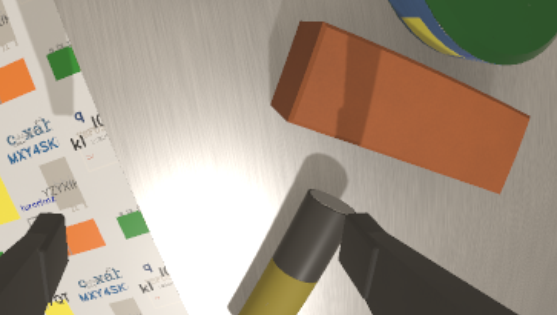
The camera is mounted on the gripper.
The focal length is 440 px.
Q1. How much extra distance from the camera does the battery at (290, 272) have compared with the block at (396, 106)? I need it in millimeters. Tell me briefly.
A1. Around 23 millimetres deeper.

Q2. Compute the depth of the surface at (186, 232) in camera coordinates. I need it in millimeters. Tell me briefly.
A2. 169 millimetres from the camera.

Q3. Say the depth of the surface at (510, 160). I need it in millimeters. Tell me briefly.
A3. About 157 millimetres.

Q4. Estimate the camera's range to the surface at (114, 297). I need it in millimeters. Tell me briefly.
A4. Around 172 millimetres.

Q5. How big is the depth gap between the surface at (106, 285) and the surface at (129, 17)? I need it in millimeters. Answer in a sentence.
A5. I'd say 30 millimetres.

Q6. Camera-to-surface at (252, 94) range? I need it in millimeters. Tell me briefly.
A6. 158 millimetres or so.

